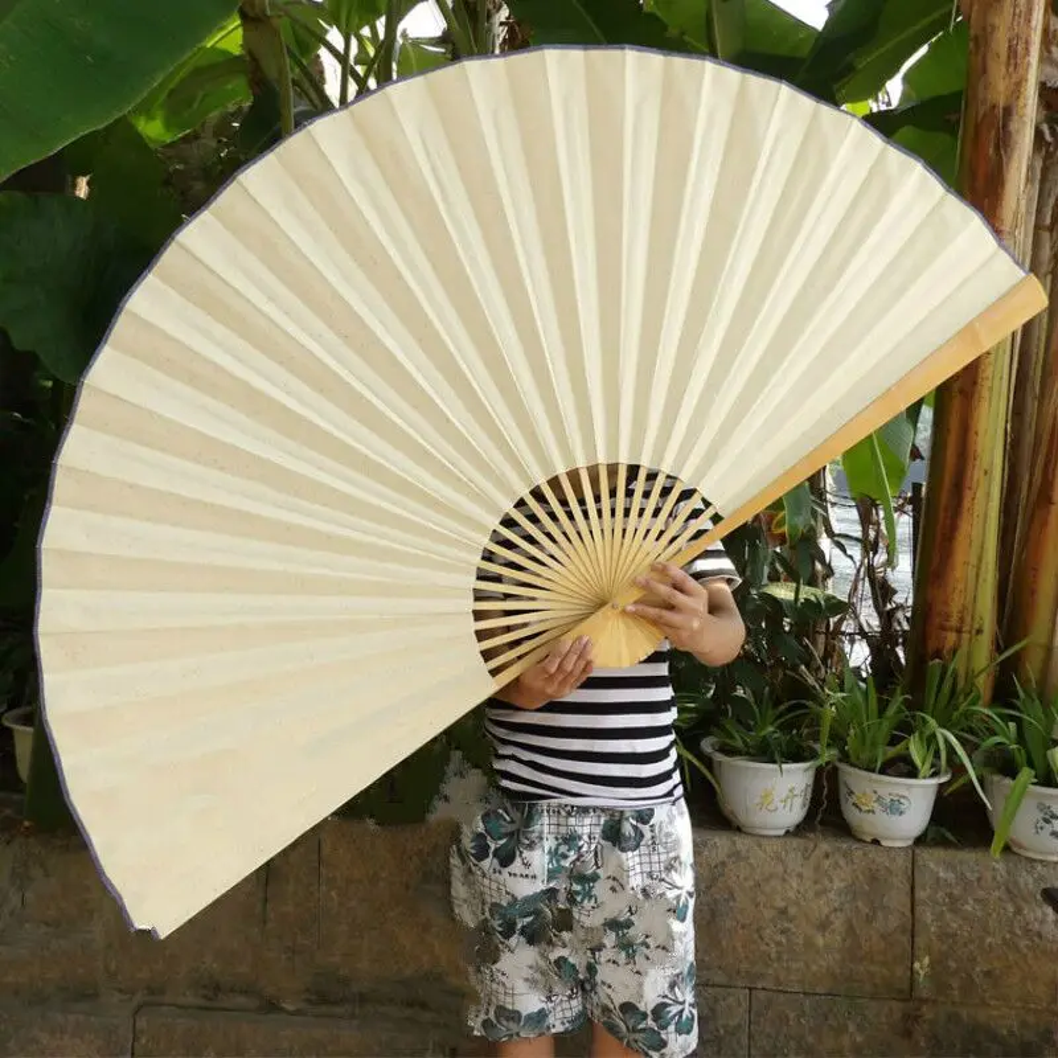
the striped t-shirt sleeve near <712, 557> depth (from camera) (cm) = 284.6
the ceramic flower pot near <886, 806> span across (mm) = 159
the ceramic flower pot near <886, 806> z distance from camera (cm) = 331.9
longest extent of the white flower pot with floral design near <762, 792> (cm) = 21.7
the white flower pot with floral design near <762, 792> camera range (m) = 3.361
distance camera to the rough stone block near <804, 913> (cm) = 336.5
